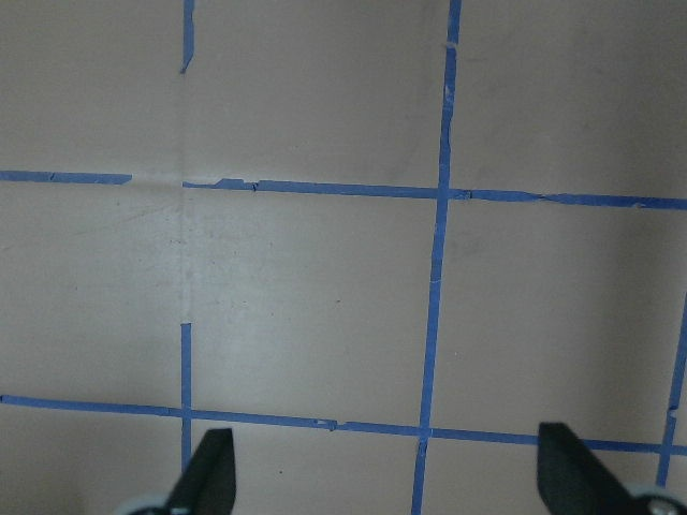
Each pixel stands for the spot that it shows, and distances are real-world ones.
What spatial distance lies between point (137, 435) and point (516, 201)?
1.490 ft

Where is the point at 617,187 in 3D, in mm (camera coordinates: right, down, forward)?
(249, -65, 457)

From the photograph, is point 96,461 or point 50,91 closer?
point 50,91

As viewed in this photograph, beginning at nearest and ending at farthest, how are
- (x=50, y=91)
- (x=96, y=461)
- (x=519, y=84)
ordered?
(x=519, y=84) < (x=50, y=91) < (x=96, y=461)

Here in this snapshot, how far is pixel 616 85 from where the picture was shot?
1.457ft

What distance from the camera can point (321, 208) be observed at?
480 millimetres

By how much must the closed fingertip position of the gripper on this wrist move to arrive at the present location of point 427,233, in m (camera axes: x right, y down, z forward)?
(0.066, -0.081, 0.316)

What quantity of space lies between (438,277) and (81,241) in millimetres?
358

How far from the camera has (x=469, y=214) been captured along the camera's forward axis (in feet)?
1.543

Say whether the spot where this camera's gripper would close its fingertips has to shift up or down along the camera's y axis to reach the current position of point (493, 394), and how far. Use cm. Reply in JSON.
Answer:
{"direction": "down", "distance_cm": 7.8}

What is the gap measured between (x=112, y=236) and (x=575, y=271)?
45.3 cm

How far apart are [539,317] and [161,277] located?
14.70 inches

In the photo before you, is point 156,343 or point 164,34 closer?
point 164,34

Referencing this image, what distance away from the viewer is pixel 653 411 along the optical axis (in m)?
0.485

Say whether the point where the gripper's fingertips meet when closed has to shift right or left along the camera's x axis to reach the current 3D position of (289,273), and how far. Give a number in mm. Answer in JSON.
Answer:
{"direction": "left", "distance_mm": 67}

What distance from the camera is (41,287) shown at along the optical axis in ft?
1.681

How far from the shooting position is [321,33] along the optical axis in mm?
456

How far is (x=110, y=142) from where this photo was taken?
48.5 centimetres

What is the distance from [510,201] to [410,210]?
0.304 feet

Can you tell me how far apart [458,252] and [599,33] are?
228 mm

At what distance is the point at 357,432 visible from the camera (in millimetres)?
511

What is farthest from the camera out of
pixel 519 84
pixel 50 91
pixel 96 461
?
pixel 96 461

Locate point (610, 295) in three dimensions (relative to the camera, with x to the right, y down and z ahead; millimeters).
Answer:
(250, 36, 472)

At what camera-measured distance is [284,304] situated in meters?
0.496

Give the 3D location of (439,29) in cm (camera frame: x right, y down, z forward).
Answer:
(8.4, -20.5, 44.8)

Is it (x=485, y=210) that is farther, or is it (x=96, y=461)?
(x=96, y=461)

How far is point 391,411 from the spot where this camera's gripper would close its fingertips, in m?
0.360
